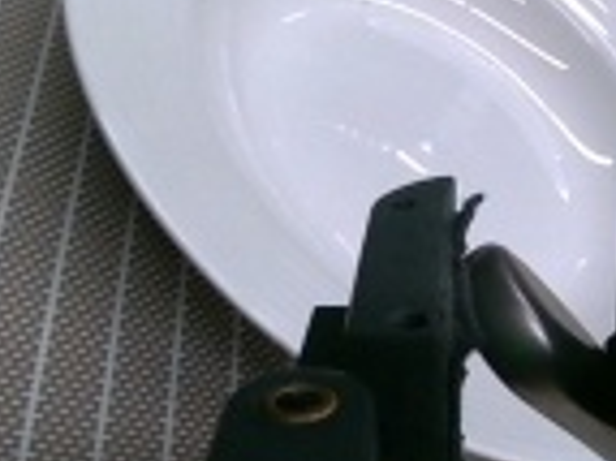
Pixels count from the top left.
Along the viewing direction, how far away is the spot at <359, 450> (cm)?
6.5 cm
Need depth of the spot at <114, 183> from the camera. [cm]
22.0 cm
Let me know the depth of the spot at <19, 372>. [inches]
7.3 in
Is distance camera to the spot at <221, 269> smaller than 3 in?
no
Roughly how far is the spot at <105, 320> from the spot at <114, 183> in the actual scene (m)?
0.036 m
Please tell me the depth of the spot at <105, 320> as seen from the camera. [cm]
19.9 cm
